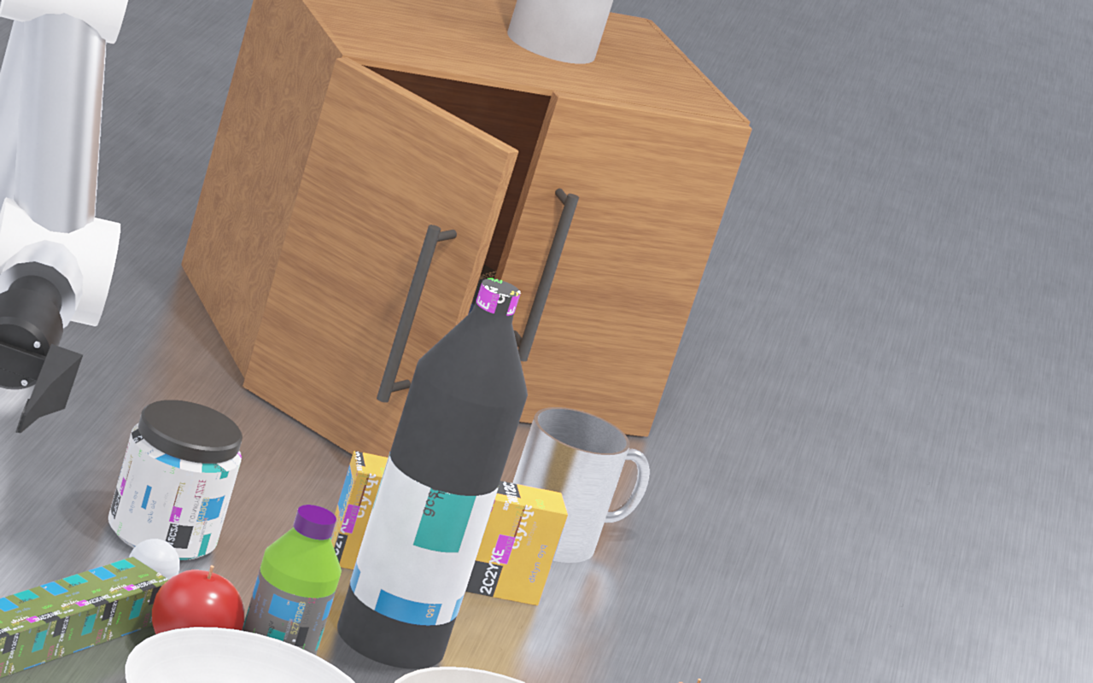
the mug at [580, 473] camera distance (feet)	9
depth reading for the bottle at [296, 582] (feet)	8
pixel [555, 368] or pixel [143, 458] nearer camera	pixel [143, 458]
